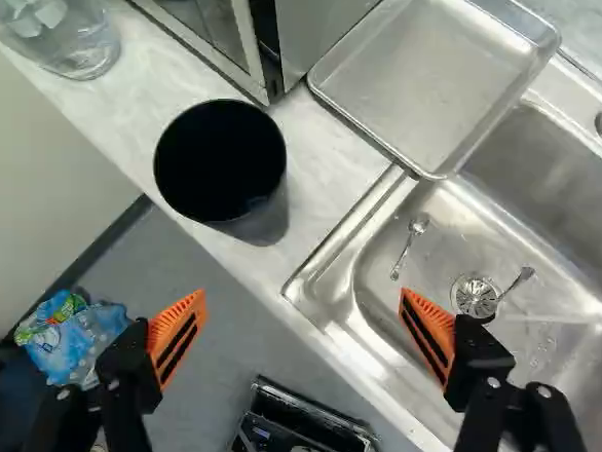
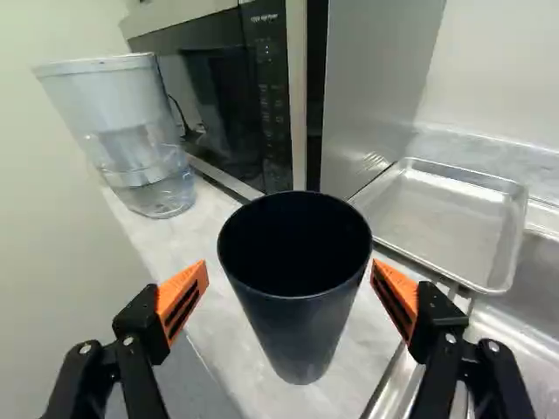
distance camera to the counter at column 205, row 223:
0.383m
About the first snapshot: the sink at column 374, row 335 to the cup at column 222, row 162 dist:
0.259m
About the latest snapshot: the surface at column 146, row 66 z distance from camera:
0.282m
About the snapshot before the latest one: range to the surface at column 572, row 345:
0.452m
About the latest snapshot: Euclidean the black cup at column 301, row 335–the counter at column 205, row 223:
0.320m
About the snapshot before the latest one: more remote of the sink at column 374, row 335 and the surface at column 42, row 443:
The sink at column 374, row 335
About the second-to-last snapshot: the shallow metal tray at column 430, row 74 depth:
0.358m
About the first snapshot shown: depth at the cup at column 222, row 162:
0.239m
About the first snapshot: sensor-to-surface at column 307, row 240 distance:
0.314m
